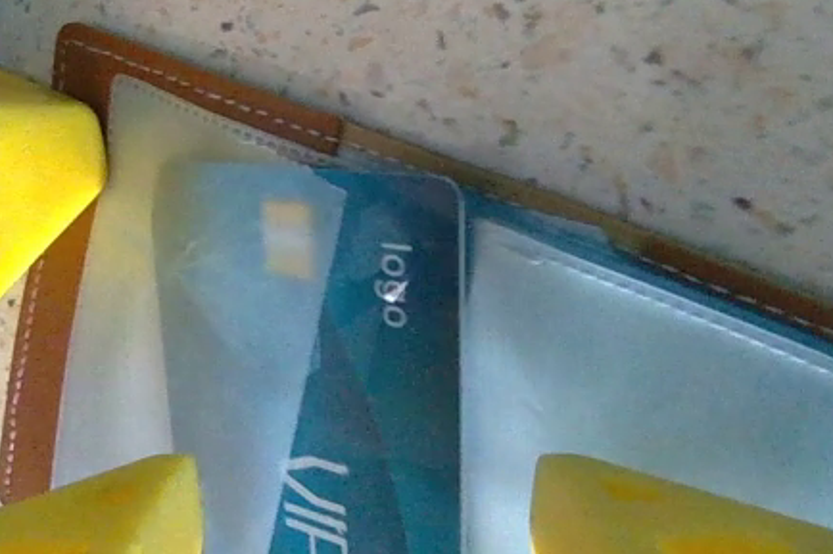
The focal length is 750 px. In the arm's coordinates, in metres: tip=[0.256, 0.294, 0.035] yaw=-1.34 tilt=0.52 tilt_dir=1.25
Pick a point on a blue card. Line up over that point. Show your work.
Blue card: at (371, 397)
Going straight down, the gripper lands at: (423, 424)
Gap right in the picture ≈ -0.009 m
Gap up in the picture ≈ 0.002 m
Picture right, in the arm's axes = (cos(yaw), sin(yaw)) = (cos(-1.34), sin(-1.34)) = (0.229, -0.973)
Picture up, in the arm's axes = (-sin(yaw), cos(yaw)) = (0.973, 0.229)
Move = gap right × picture right + gap up × picture up = -0.009 × (0.229, -0.973) + 0.002 × (0.973, 0.229) = (0.000, 0.009) m
New position = tip + move = (0.256, 0.294) + (0.000, 0.009) = (0.256, 0.303) m
Distance to move = √(0.000² + 0.009²) = 0.009 m
Lined up already (within 0.02 m)? 0.009 < 0.02, so yes
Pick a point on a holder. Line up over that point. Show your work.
Holder: at (35, 359)
Going straight down, the gripper lands at: (423, 424)
Gap right in the picture ≈ -0.087 m
Gap up in the picture ≈ -0.007 m (measured parallel to the ground, though from here the point appears above the landing spot)
Picture right, in the arm's axes = (cos(yaw), sin(yaw)) = (cos(-1.34), sin(-1.34)) = (0.229, -0.973)
Picture up, in the arm's axes = (-sin(yaw), cos(yaw)) = (0.973, 0.229)
Move = gap right × picture right + gap up × picture up = -0.087 × (0.229, -0.973) + (-0.007) × (0.973, 0.229) = (-0.027, 0.083) m
New position = tip + move = (0.256, 0.294) + (-0.027, 0.083) = (0.229, 0.377) m
Distance to move = √((-0.027)² + 0.083²) = 0.087 m
Lined up already (within 0.02 m)? 0.087 ≥ 0.02, so no
